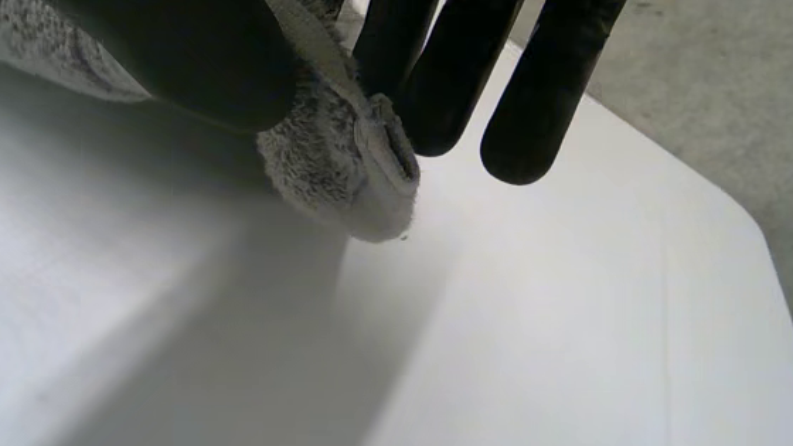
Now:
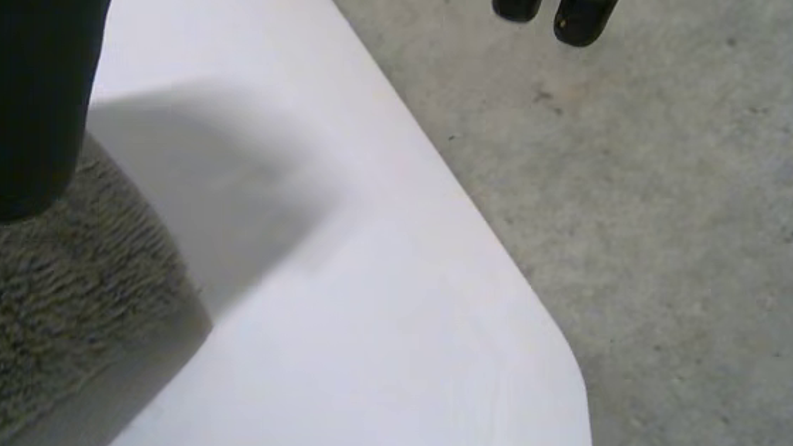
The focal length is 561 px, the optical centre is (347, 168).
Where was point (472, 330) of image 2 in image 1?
[633, 199]
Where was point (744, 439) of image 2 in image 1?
out of view
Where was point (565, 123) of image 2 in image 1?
[669, 20]
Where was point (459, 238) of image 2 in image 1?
[605, 140]
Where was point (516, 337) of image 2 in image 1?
[676, 200]
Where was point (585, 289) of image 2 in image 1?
[735, 150]
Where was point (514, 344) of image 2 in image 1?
[676, 205]
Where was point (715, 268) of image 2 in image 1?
out of view
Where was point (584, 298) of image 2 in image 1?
[737, 158]
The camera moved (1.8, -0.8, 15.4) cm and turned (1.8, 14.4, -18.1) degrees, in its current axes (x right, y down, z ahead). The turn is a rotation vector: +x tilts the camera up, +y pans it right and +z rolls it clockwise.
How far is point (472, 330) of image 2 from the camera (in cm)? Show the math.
Match in image 1: (633, 199)
Lens distortion: small
Without the rotation = (633, 199) rotated by (-1.8, -14.4, 18.1) degrees = (452, 273)
Shift in y = 273 - 330 = -57 px
Pixels from centre = 273 - 168 = 105 px
Depth = (focal length · move down - pixels from centre · move ahead) / shift = (561 · (-0.8) - 105 · 15.4) / (-57) = (-448.8 - 1617) / (-57) = -2065.8 / (-57) = 36.2 cm
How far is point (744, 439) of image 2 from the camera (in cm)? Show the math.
Match in image 1: out of view, so can't triangulate
Depth by eye ≈ 51.1 cm
